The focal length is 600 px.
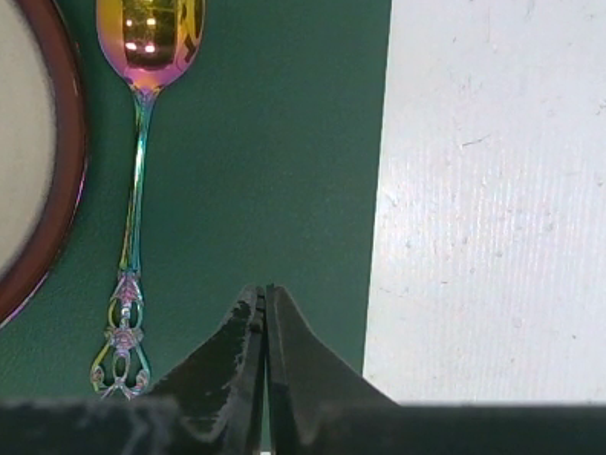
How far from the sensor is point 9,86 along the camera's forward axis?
8.79 inches

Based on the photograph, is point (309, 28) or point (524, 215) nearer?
point (309, 28)

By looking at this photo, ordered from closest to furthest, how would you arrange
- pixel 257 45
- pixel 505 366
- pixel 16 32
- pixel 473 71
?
pixel 16 32 < pixel 257 45 < pixel 473 71 < pixel 505 366

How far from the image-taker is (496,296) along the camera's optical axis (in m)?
0.286

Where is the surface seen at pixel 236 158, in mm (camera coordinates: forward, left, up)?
(254, 29, 29)

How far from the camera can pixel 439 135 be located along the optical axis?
0.889 ft

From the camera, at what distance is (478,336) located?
0.943ft

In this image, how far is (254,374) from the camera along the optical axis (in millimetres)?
94

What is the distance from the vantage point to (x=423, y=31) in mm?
263

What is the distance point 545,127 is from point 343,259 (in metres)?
0.112

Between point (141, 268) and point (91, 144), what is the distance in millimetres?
56

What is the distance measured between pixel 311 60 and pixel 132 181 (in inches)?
3.61

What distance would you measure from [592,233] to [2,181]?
26.6 cm

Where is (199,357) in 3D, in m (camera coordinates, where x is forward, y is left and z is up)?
(0.096, 0.017, -0.021)

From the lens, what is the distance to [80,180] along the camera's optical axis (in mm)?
230

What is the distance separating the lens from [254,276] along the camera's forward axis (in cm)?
26.2

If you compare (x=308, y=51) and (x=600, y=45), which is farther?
(x=600, y=45)

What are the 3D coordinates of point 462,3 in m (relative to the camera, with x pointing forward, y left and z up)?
(0.265, -0.070, 0.098)

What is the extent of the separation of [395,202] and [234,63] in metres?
0.093

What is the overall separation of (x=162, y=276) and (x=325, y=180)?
0.082 meters

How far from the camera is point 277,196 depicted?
0.259m

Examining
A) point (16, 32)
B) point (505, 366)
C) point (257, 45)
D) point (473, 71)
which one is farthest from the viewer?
point (505, 366)

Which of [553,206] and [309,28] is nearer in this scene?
[309,28]
